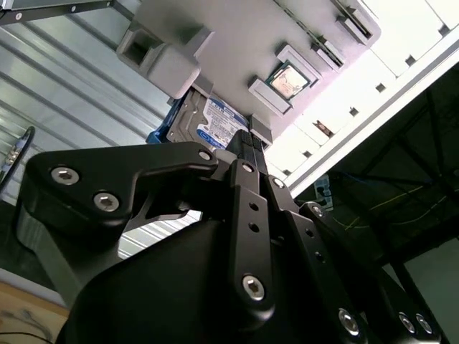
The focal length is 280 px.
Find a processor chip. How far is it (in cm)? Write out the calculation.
Position in the image: (287, 82)
Edge pixels: (278, 71), (299, 92)
Size in pixels = √((299 - 278)² + (92 - 71)²) = 30 px
Actual size ≈ 3.4 cm
Depth = focal length × actual size / size in pixels = 280 × 3.4 / 30 = 31.7 cm
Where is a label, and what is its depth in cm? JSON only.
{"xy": [224, 118], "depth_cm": 30.8}
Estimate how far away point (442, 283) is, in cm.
125.0
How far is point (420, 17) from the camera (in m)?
0.298
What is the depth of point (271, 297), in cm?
6.6
